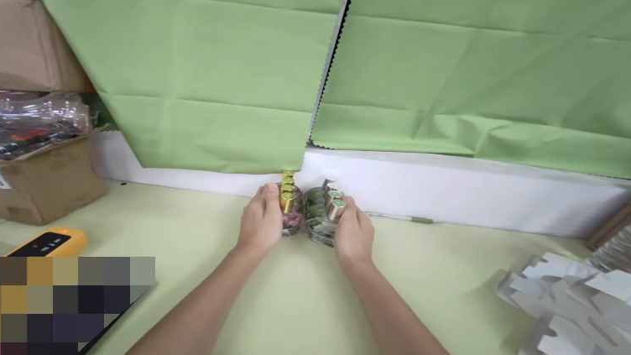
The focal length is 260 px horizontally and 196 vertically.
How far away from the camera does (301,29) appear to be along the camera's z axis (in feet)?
1.13

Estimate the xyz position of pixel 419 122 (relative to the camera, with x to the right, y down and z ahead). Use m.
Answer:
(0.200, -0.147, 0.546)

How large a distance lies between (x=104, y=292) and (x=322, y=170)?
1.251 feet

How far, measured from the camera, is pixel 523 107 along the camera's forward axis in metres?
0.55

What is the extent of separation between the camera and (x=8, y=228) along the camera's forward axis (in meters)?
0.32

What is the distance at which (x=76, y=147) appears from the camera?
1.102 feet

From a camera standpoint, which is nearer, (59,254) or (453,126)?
(59,254)

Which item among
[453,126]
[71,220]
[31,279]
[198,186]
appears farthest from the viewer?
[453,126]

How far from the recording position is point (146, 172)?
46.1cm

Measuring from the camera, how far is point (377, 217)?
1.803ft

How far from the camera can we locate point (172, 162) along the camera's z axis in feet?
1.42

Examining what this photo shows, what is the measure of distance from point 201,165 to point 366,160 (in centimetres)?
29.3

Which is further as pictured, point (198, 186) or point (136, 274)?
point (198, 186)

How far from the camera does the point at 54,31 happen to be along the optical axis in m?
0.26

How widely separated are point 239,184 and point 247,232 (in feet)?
0.49

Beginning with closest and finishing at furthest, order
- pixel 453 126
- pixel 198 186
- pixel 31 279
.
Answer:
1. pixel 31 279
2. pixel 198 186
3. pixel 453 126

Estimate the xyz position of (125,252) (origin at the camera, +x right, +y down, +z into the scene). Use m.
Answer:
(-0.250, 0.132, 0.329)

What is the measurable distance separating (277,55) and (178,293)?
43.7cm

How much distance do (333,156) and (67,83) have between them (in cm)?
44.1

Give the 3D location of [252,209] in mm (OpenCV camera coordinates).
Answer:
(-95, 62, 393)

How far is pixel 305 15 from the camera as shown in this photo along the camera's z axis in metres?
0.33

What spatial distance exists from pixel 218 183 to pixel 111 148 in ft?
0.73
